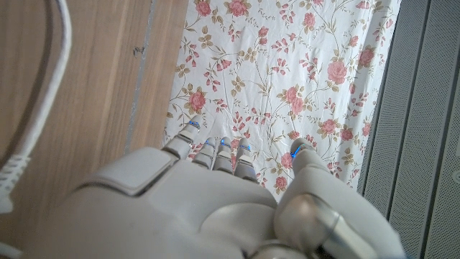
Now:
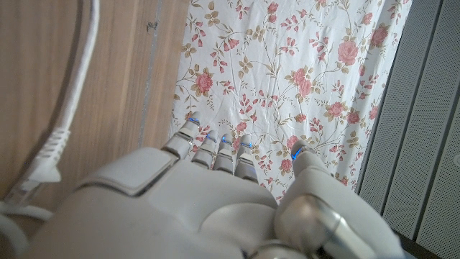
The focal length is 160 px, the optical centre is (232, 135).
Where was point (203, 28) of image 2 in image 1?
[196, 50]
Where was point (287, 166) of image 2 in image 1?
[282, 184]
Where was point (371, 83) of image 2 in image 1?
[362, 101]
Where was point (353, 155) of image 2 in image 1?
[349, 172]
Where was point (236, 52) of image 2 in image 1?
[229, 72]
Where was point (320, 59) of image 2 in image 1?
[311, 78]
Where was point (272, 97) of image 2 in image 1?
[265, 114]
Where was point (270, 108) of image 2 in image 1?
[263, 126]
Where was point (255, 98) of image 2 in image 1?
[248, 116]
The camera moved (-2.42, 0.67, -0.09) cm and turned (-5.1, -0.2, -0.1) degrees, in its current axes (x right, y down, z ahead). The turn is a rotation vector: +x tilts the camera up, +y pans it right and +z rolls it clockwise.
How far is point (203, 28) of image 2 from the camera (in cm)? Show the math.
Same point in image 1: (196, 50)
Lens distortion: small, but non-square pixels can throw off triangulation
Estimated depth ≈ 52.7 cm
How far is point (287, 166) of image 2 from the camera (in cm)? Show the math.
Same point in image 1: (282, 184)
Lens distortion: small
With the camera's turn undone = (282, 184) rotated by (5.1, 0.2, 0.1) degrees = (281, 169)
Disparity in x = 281 - 287 = -6 px, too small to triangulate
Estimated depth ≈ 67.7 cm
